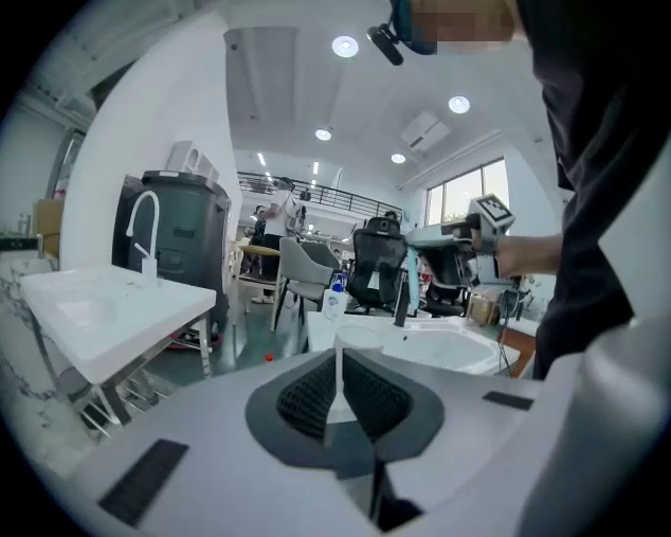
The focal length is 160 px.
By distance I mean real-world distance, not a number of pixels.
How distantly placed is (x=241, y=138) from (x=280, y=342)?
23.130 ft

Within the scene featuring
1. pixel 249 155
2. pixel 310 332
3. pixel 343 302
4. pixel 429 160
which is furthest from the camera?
pixel 249 155

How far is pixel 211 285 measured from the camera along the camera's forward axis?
2.861 ft

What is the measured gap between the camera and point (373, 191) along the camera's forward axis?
6.10 metres

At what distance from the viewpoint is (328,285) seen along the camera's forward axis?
106.9cm

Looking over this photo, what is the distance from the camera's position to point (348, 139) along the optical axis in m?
4.71

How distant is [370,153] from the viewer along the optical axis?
5.08m

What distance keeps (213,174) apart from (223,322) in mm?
2422

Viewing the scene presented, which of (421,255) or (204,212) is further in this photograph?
(204,212)

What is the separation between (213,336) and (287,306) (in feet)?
3.88

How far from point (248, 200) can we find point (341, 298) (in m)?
6.35

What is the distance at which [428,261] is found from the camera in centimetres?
26.0

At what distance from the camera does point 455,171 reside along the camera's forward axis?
155.04 inches

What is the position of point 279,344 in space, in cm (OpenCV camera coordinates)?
(-41.6, 57.1, 109.3)

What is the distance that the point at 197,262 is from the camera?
2.429ft

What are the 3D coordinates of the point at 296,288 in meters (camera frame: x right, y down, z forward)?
(-0.277, 0.145, 1.122)

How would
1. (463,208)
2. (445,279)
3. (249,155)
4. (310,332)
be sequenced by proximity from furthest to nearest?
(249,155)
(463,208)
(310,332)
(445,279)

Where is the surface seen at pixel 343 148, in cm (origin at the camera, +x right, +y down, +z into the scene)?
(28.5, -438.3, 504.0)

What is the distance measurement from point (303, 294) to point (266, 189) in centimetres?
616.2

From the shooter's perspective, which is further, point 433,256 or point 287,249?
point 287,249

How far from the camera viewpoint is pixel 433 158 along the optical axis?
4.27m

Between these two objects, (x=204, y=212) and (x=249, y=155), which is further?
(x=249, y=155)

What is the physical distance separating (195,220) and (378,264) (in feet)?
4.66
